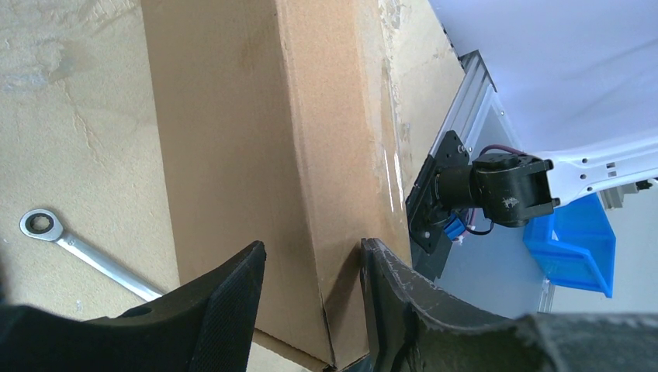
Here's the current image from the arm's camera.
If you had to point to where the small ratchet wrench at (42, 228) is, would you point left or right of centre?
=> left
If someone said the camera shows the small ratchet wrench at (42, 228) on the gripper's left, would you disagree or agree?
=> agree
